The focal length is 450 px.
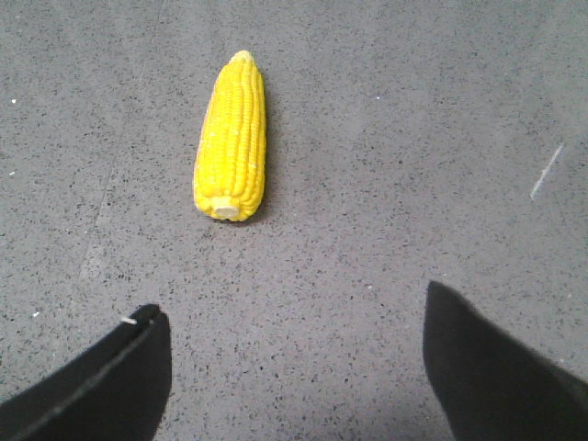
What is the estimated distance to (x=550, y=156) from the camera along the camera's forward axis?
0.38 metres

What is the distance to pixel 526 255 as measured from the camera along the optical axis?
0.32 meters

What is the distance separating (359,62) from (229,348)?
31.1 centimetres

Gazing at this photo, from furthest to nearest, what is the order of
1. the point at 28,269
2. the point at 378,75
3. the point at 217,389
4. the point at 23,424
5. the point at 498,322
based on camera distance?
the point at 378,75, the point at 28,269, the point at 498,322, the point at 217,389, the point at 23,424

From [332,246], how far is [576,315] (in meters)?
0.16

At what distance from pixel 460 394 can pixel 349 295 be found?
20.8cm

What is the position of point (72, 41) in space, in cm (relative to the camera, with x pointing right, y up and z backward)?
(-22.7, 17.4, -47.4)

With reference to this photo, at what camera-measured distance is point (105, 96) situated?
1.389 feet

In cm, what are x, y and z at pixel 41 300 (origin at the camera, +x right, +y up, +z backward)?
(-16.5, -6.0, -30.2)

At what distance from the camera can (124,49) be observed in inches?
18.37

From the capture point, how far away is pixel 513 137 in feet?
1.29

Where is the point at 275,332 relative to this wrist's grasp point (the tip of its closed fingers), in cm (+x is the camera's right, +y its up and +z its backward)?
(-1.3, -4.6, -17.3)

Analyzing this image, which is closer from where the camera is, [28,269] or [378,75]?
[28,269]

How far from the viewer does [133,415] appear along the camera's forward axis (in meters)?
0.09

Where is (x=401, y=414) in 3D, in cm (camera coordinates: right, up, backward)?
(6.4, -11.8, -26.1)

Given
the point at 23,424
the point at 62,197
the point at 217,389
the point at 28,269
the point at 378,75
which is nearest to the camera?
the point at 23,424

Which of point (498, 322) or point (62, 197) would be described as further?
point (62, 197)

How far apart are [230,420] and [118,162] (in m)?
0.22

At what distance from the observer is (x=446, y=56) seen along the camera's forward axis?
1.511ft

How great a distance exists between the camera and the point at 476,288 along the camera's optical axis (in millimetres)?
308

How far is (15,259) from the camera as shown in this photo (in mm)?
321

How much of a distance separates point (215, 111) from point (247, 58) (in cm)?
8.2

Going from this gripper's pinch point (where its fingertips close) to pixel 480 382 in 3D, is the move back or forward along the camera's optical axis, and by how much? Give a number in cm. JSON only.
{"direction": "back", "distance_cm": 2.8}

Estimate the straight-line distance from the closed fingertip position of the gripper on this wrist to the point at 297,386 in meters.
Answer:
0.17

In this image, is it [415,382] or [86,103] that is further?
[86,103]

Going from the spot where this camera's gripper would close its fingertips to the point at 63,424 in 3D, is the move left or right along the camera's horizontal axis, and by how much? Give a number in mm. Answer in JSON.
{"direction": "left", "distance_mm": 36}

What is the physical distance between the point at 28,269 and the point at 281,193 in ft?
0.61
